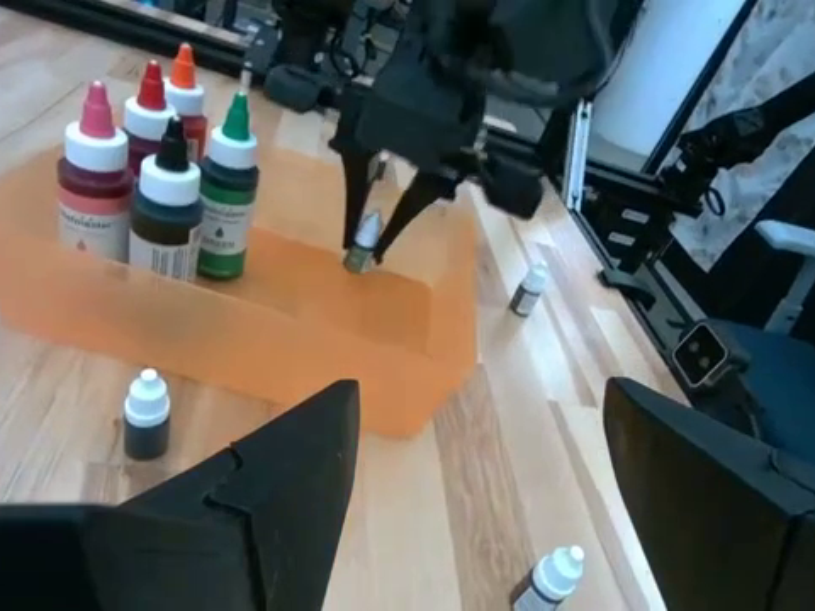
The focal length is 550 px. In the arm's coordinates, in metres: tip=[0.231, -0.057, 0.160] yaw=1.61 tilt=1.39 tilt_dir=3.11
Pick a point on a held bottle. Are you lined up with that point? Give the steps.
Held bottle: pixel (364, 245)
Where the gripper would land if it went straight down: below the image
Error right in the image: about -0.028 m
Error up in the image: about 0.273 m
Image right, in the arm's axes = (cos(yaw), sin(yaw)) = (cos(1.61), sin(1.61)) = (-0.039, 0.999)
Image up, in the arm's axes = (-sin(yaw), cos(yaw)) = (-0.999, -0.039)
Move = error right * image right + error up * image up = -0.028 * (-0.039, 0.999) + 0.273 * (-0.999, -0.039) = (-0.272, -0.039) m
New position = tip + move = (0.231, -0.057) + (-0.272, -0.039) = (-0.041, -0.096) m
Length of the move = sqrt((-0.272)^2 + (-0.039)^2) = 0.275 m
Lined up (within 0.02 m)? 0.275 >= 0.02, so no
